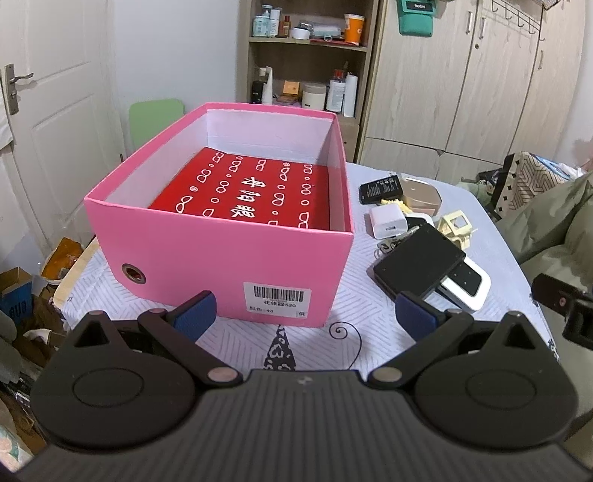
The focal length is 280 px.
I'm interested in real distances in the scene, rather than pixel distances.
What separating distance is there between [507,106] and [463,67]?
310 mm

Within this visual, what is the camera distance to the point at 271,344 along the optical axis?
0.23 meters

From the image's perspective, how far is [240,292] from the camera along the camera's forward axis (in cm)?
21.0

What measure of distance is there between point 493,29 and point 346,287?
1265 mm

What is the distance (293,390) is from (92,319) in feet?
0.25

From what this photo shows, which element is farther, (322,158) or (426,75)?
(426,75)

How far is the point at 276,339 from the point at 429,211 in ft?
0.98

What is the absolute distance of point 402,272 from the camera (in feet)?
0.90

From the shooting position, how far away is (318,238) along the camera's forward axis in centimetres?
17.2

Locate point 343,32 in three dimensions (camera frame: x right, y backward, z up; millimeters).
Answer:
(197, -948, 879)

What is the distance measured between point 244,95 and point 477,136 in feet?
3.46

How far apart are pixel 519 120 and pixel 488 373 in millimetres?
1481

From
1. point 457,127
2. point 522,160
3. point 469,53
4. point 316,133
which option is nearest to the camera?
point 316,133

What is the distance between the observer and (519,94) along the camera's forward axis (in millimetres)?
867

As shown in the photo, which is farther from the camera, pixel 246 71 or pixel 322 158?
pixel 246 71

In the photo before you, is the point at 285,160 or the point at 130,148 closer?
the point at 285,160

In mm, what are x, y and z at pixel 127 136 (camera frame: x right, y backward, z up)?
(-1017, -1396, 614)

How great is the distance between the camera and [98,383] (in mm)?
49

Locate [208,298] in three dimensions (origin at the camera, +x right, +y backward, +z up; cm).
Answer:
(-4.3, -13.1, -2.8)

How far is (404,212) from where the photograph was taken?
0.38 meters

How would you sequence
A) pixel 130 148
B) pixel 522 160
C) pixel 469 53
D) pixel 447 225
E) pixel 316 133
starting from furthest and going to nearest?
pixel 130 148, pixel 469 53, pixel 522 160, pixel 316 133, pixel 447 225

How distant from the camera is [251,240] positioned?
173 mm

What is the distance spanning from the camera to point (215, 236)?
174mm
